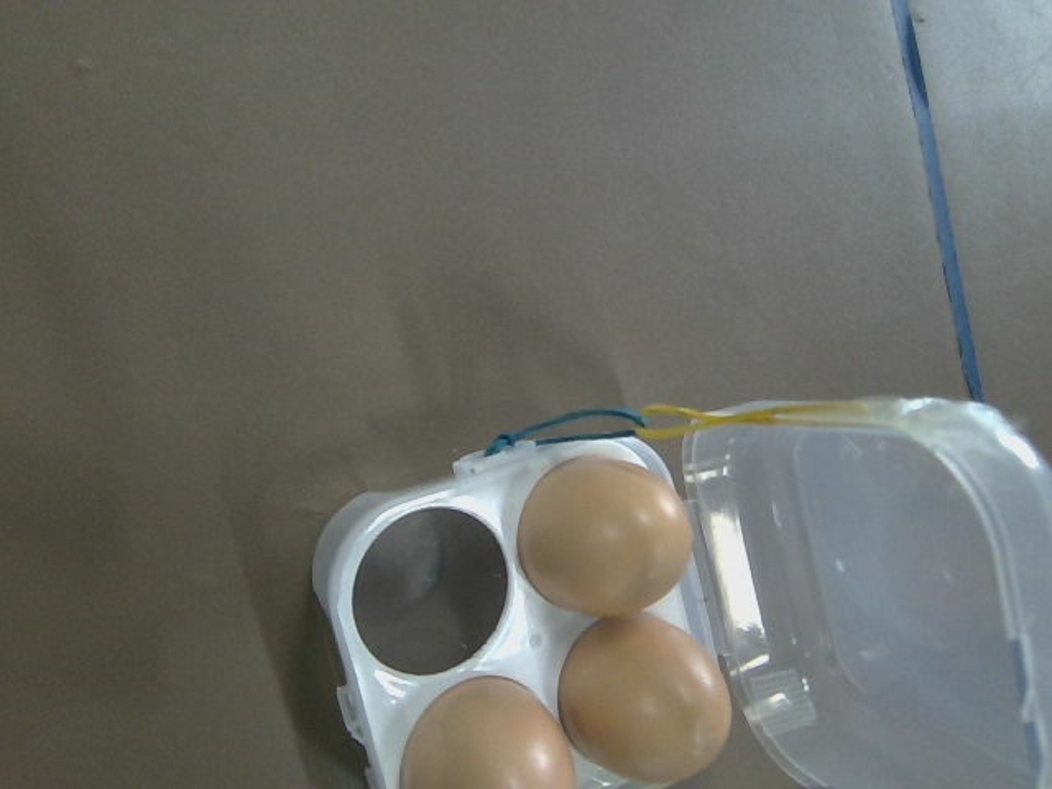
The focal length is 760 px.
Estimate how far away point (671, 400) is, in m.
0.270
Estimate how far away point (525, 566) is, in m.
0.208
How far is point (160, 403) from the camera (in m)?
0.198
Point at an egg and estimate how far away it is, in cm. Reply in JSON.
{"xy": [645, 699], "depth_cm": 19.7}
